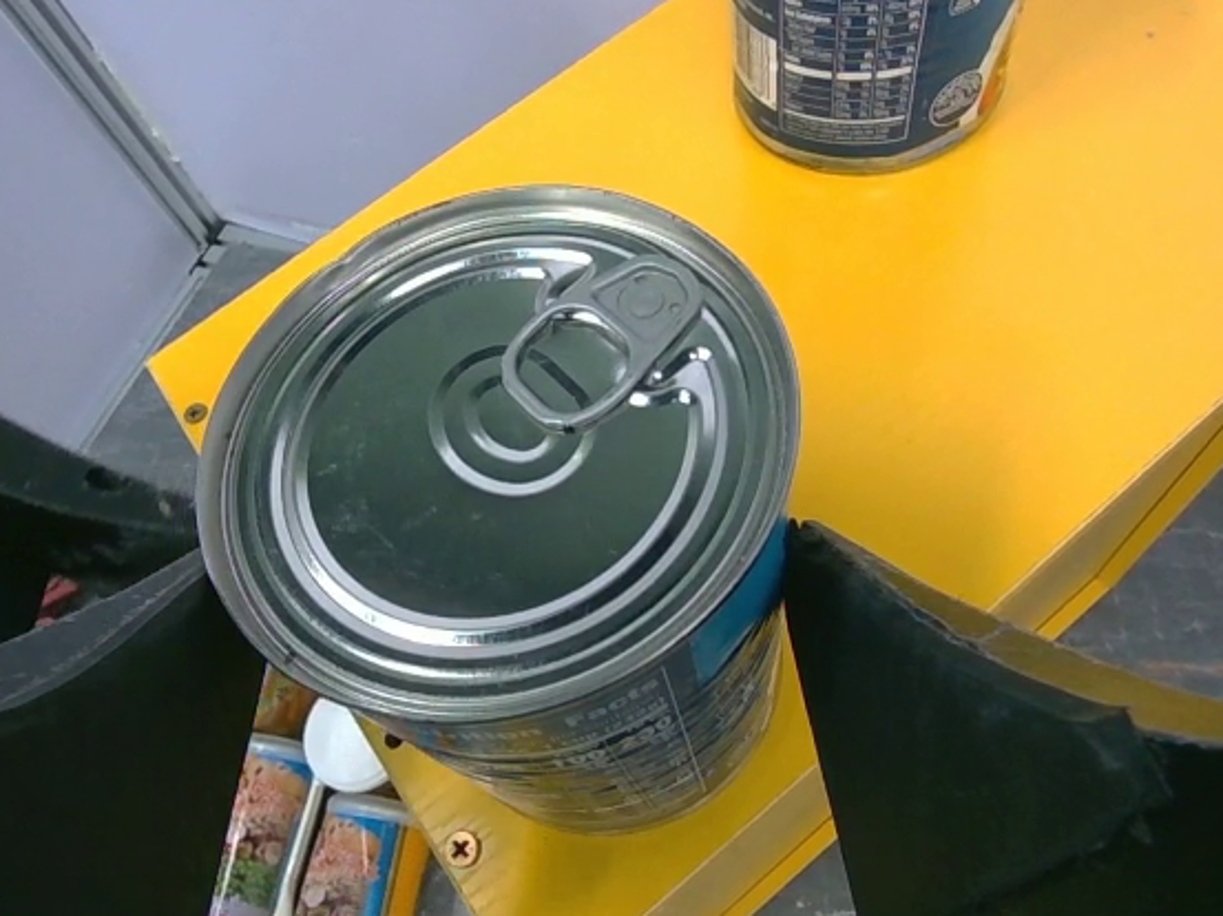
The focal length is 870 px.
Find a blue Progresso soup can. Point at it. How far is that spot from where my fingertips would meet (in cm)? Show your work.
Where the fingertips would meet: pixel (528, 549), depth ~ 14.9 cm
Blue Progresso soup can: pixel (876, 23), depth ~ 22.4 cm
Ahead = object depth - fingertip depth = 22.4 - 14.9 = 7.5 cm
Right of the fingertips ~ 9.0 cm
Down from the fingertips ~ -12.9 cm
Total distance = sqrt(ahead**2 + right**2 + down**2) = sqrt(7.5**2 + 9.0**2 + (-12.9)**2) = 17.4 cm
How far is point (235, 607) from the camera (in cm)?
11.1
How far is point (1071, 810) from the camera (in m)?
0.07
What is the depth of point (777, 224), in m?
0.27
